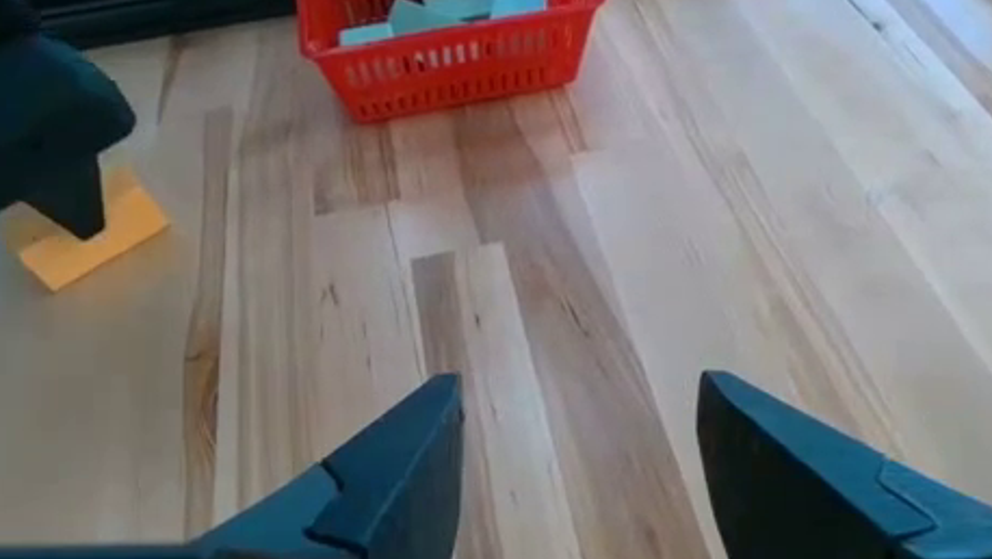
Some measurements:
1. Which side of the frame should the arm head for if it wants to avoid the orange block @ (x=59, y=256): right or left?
Right.
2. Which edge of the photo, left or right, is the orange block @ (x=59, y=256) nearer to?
Left.
